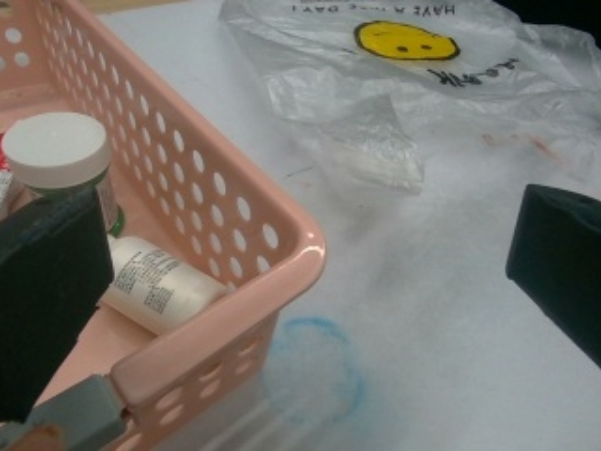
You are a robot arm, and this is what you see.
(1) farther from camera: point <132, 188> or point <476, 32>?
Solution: It's point <476, 32>.
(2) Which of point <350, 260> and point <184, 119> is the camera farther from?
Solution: Point <350, 260> is further away.
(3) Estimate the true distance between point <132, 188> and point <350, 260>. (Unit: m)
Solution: roughly 0.128 metres
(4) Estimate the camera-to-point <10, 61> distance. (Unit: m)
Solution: About 0.264 metres.
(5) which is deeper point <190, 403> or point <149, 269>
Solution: Point <149, 269>, it's more distant.
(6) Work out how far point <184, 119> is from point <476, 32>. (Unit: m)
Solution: The distance is about 0.449 metres.
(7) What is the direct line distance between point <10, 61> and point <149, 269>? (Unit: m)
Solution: Around 0.214 metres, point to point.
